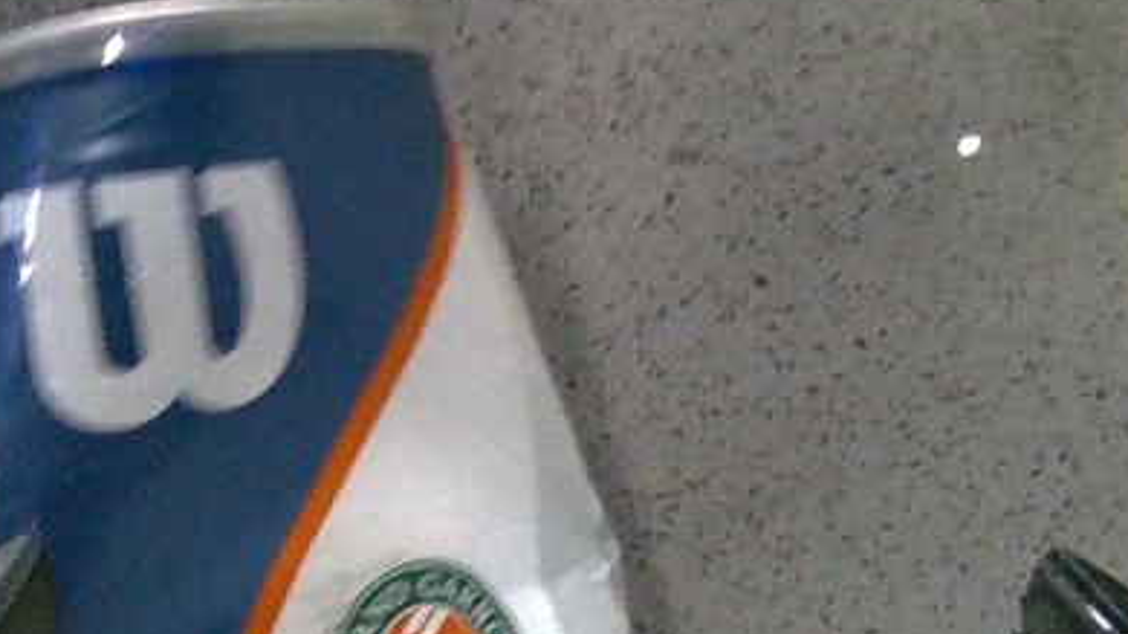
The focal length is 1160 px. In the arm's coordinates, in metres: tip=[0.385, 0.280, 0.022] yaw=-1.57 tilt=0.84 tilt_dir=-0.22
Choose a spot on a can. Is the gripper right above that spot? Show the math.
Can: at (224, 476)
Where the gripper would land: (389, 602)
Error right in the picture ≈ -0.022 m
Error up in the picture ≈ 0.014 m
Picture right, in the arm's axes = (cos(yaw), sin(yaw)) = (cos(-1.57), sin(-1.57)) = (0.001, -1.000)
Picture up, in the arm's axes = (-sin(yaw), cos(yaw)) = (1.000, 0.001)
Move = error right × picture right + error up × picture up = -0.022 × (0.001, -1.000) + 0.014 × (1.000, 0.001) = (0.014, 0.022) m
New position = tip + move = (0.385, 0.280) + (0.014, 0.022) = (0.399, 0.302) m
Distance to move = √(0.014² + 0.022²) = 0.026 m
Lined up (within 0.02 m)? 0.026 ≥ 0.02, so no
